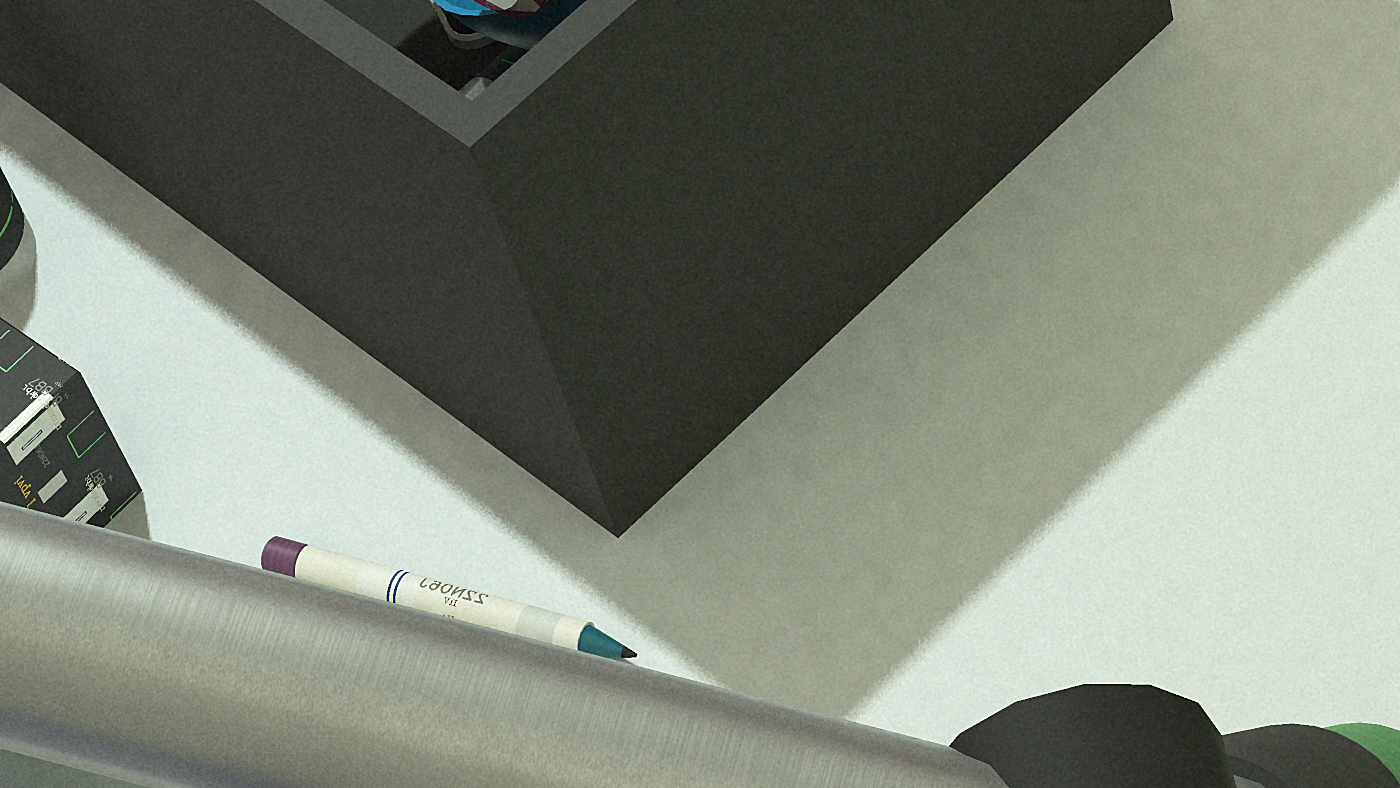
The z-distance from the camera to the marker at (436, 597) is 1.52 metres.
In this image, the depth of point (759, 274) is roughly 1.52 metres.
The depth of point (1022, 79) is 1.58 metres.
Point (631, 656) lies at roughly 1.50 metres from the camera.
